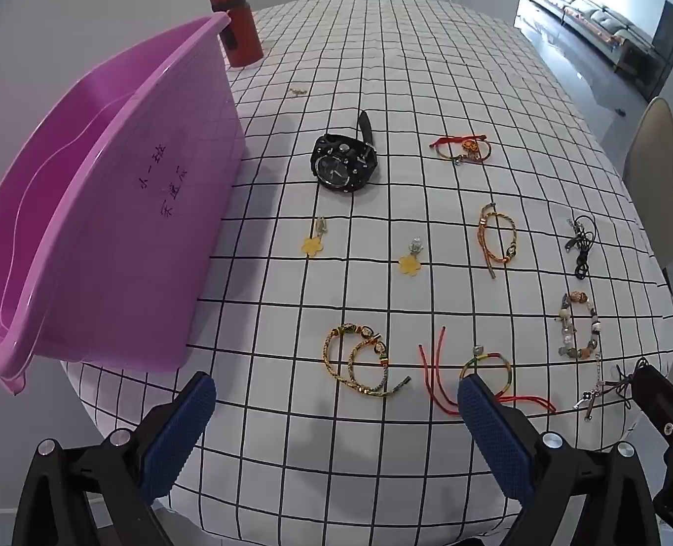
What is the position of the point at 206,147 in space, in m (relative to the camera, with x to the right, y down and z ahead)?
(-0.120, -0.119, 0.248)

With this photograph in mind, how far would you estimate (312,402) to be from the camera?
0.230 metres

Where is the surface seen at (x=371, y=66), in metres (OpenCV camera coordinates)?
(0.060, -0.358, 0.432)

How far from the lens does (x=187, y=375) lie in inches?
9.74

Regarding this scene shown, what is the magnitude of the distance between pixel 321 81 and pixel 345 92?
0.197 ft

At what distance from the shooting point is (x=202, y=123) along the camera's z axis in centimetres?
22.9

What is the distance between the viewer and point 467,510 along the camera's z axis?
176 millimetres

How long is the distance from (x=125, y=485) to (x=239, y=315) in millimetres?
230

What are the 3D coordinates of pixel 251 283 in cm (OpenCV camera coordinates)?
(-8.1, 1.0, 28.0)

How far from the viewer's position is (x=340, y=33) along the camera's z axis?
516 mm

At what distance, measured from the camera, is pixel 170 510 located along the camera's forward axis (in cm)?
19.0

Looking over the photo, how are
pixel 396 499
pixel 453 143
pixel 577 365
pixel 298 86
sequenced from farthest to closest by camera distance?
1. pixel 298 86
2. pixel 453 143
3. pixel 577 365
4. pixel 396 499

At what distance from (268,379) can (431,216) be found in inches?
8.67

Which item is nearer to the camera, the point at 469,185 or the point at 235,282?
the point at 235,282

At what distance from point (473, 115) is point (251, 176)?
31.7cm

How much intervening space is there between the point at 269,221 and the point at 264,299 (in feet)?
0.280

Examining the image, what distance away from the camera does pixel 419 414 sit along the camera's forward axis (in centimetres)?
21.8

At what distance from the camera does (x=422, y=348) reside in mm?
241

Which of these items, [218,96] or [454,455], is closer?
[454,455]

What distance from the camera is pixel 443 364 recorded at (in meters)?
0.233

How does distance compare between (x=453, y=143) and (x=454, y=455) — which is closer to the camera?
(x=454, y=455)

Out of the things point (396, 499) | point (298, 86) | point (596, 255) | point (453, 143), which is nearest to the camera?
point (396, 499)

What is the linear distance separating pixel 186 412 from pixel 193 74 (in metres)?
0.249
